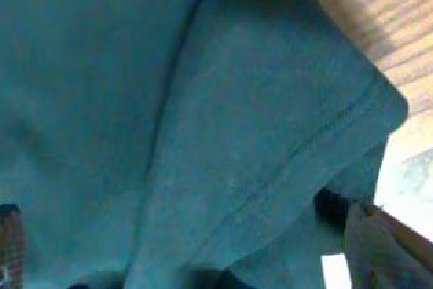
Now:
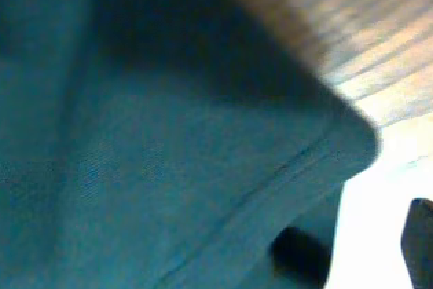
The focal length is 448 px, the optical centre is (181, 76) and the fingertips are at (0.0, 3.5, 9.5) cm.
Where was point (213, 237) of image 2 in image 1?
[269, 186]
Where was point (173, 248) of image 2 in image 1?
[237, 189]
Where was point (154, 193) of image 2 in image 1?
[229, 136]
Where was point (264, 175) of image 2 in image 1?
[316, 128]
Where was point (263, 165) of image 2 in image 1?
[315, 120]
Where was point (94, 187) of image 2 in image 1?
[186, 121]
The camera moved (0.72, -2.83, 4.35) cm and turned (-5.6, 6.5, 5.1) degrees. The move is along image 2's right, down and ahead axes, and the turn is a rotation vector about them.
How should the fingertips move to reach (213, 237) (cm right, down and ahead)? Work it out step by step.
In image 1: (269, 186)
Lens distortion: small
Without the rotation = (269, 186) rotated by (5.6, -6.5, -5.1) degrees = (223, 133)
Parallax in y = 133 − 237 = -104 px
Pixels from centre = 133 − 76 = 57 px
Depth = (focal length × move down − pixels from centre × move ahead) ÷ parallax = (448 × (-2.83) − 57 × 4.35) ÷ (-104) = (-1267.84 − 247.95) ÷ (-104) = -1515.79 ÷ (-104) = 14.6 cm
Right of the camera = (x − centre x) × depth ÷ focal length = (213 − 181) × 14.6 ÷ 448 = 1.0 cm
Down from the camera = (y − centre y) × depth ÷ focal length = (237 − 76) × 14.6 ÷ 448 = 5.2 cm
Offset = (right, down, depth) − fingertips = (1.0, 5.2, 14.6) − (0.0, 3.5, 9.5) = (1.0, 1.7, 5.1) cm
Between the fingers? no
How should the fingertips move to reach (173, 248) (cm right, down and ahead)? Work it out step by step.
In image 1: (237, 189)
Lens distortion: small
Without the rotation = (237, 189) rotated by (5.6, -6.5, -5.1) degrees = (193, 140)
Parallax in y = 140 − 248 = -108 px
Pixels from centre = 140 − 76 = 64 px
Depth = (focal length × move down − pixels from centre × move ahead) ÷ parallax = (448 × (-2.83) − 64 × 4.35) ÷ (-108) = (-1267.84 − 278.4) ÷ (-108) = -1546.24 ÷ (-108) = 14.3 cm
Right of the camera = (x − centre x) × depth ÷ focal length = (173 − 181) × 14.3 ÷ 448 = -0.3 cm
Down from the camera = (y − centre y) × depth ÷ focal length = (248 − 76) × 14.3 ÷ 448 = 5.5 cm
Offset = (right, down, depth) − fingertips = (-0.3, 5.5, 14.3) − (0.0, 3.5, 9.5) = (-0.3, 2.0, 4.8) cm
Between the fingers? no
